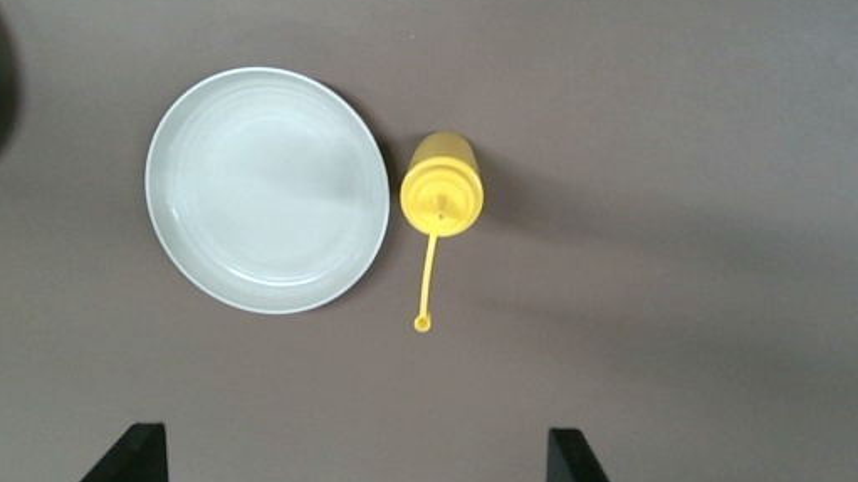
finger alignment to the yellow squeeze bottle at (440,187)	right by 3 cm and up by 5 cm
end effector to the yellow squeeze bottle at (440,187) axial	20 cm
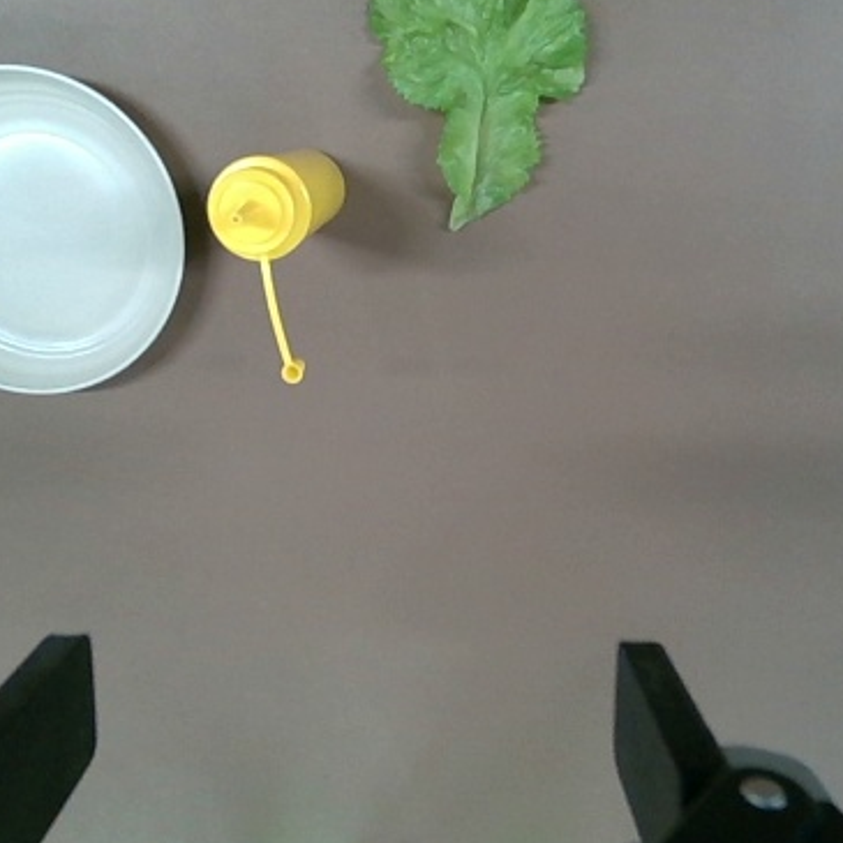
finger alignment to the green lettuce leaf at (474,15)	right by 4 cm and up by 20 cm
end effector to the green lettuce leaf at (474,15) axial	36 cm
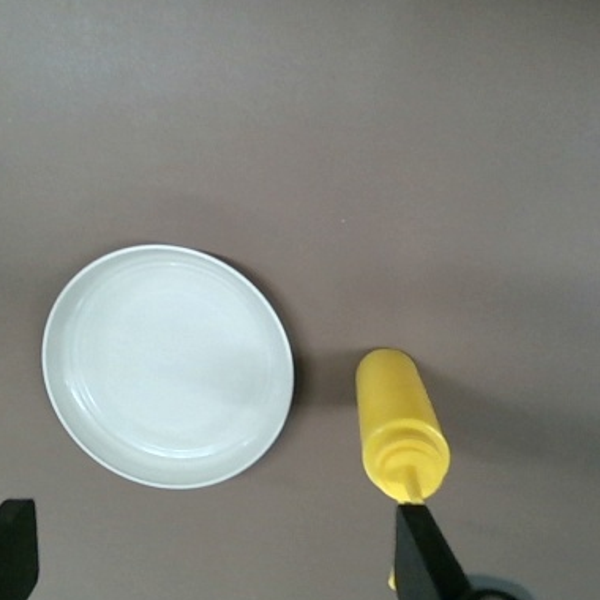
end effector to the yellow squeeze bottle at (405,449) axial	16 cm
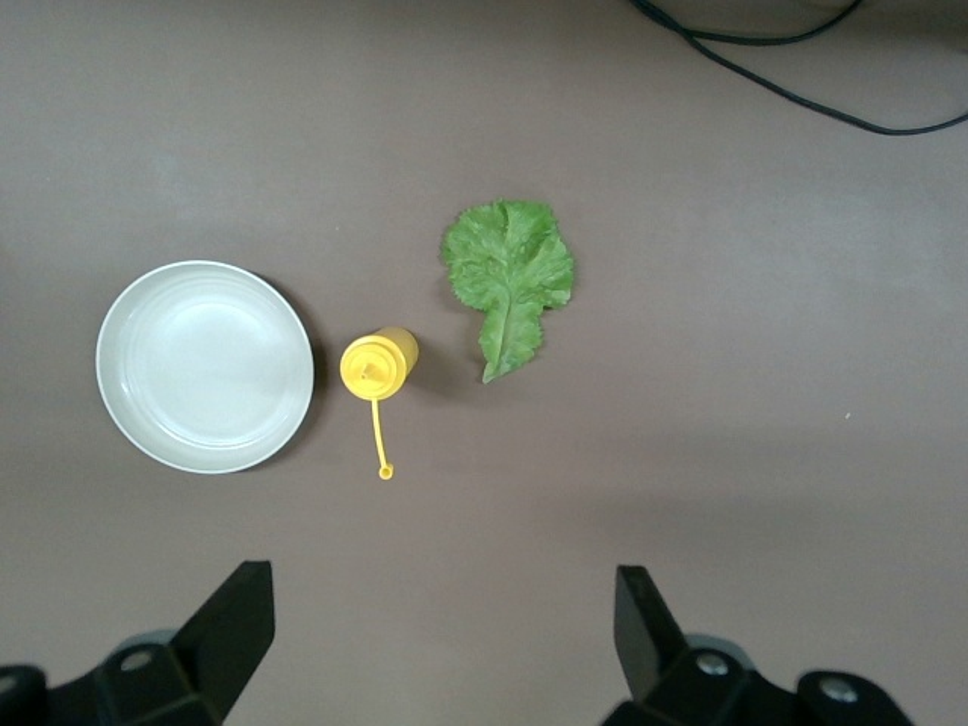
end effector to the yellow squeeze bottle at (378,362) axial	25 cm
